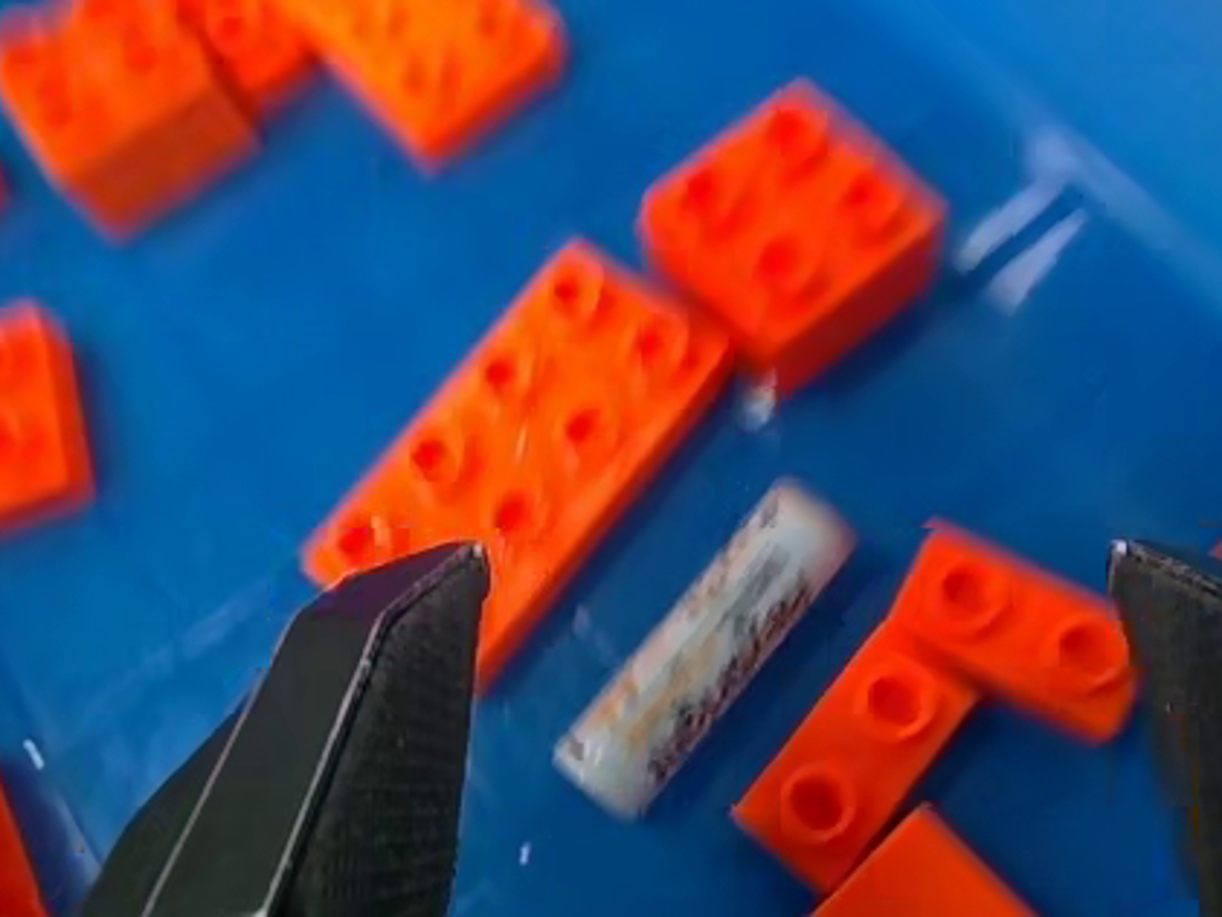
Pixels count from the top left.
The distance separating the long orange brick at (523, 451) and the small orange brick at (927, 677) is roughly 6.3 centimetres.
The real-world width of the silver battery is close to 1.4 centimetres.
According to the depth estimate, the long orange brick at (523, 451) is 16.3 centimetres from the camera.
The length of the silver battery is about 5.0 centimetres.
